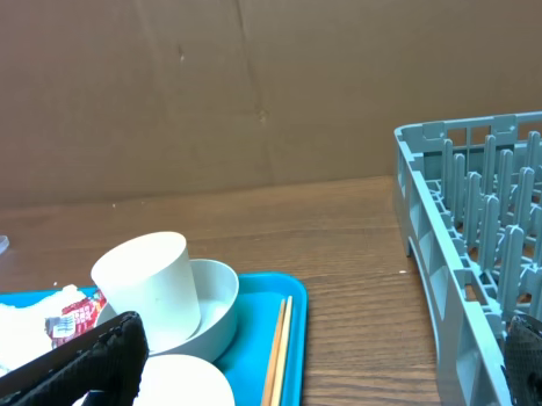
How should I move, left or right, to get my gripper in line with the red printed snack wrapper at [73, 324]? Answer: Left.
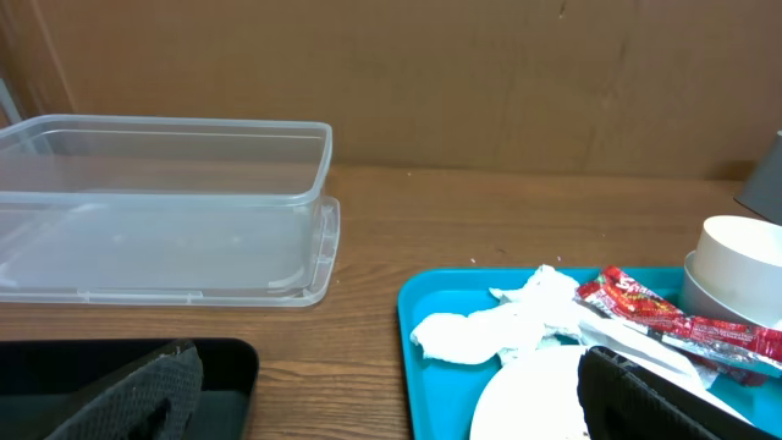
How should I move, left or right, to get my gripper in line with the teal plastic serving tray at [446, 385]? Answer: Right.
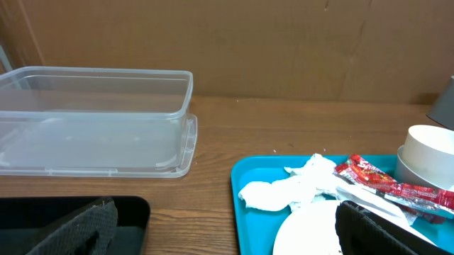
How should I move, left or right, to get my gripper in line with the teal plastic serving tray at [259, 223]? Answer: Right.
